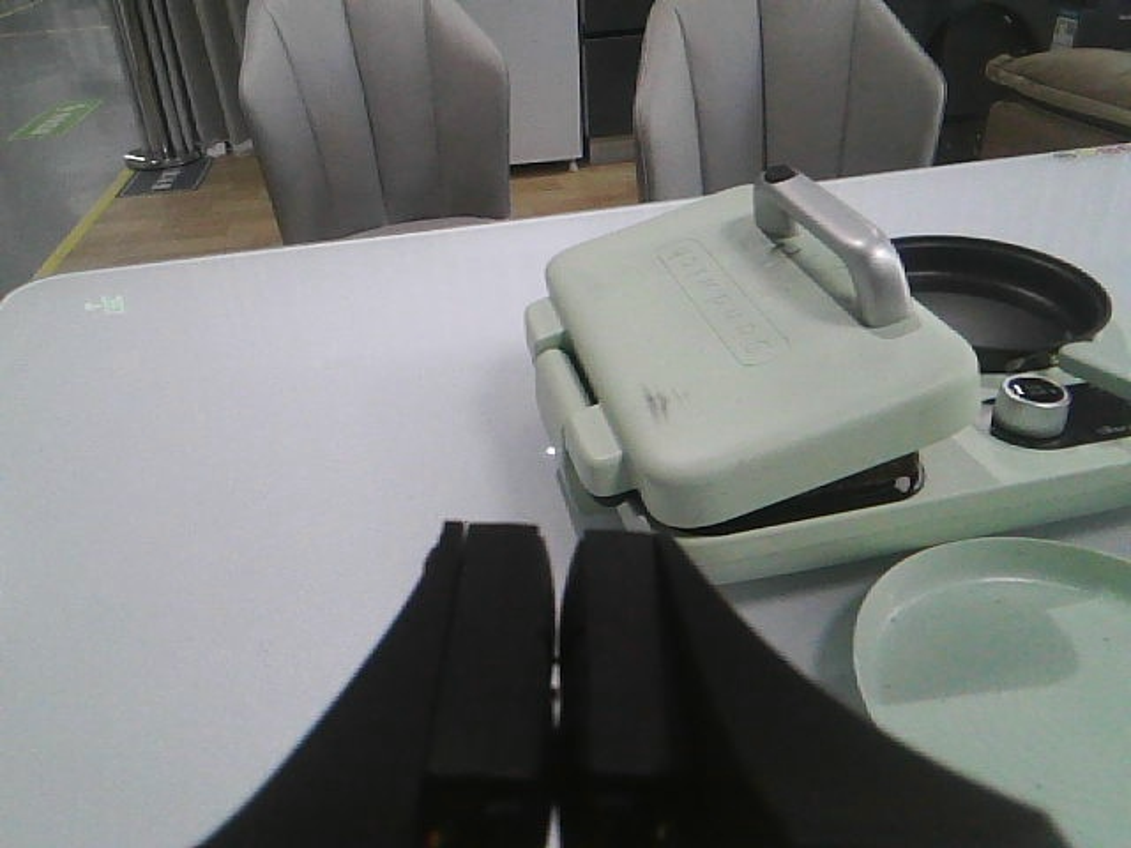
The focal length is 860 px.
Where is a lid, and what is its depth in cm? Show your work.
Location: (716, 378)
Edge pixels: (545, 422), (906, 289)
Size in the image = √((906 - 545)² + (422 - 289)²) = 385 px
Physical size ≈ 20.0 cm
Distance from the camera = focal length · physical size / size in the image = 860 · 20.0 / 385 = 44.7 cm
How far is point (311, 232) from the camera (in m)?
1.612
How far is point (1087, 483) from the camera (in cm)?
42.8
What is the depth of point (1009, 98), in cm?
175.5
